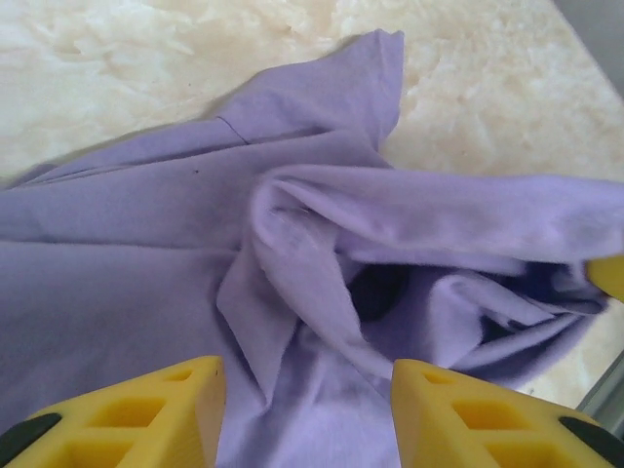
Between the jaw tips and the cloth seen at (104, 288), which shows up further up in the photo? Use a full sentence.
In the photo, the cloth seen at (104, 288) appears further up.

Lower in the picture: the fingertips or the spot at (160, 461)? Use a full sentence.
The spot at (160, 461) is lower in the picture.

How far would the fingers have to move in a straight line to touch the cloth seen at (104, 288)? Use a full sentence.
The separation between the fingertips and the cloth measures 105 mm.

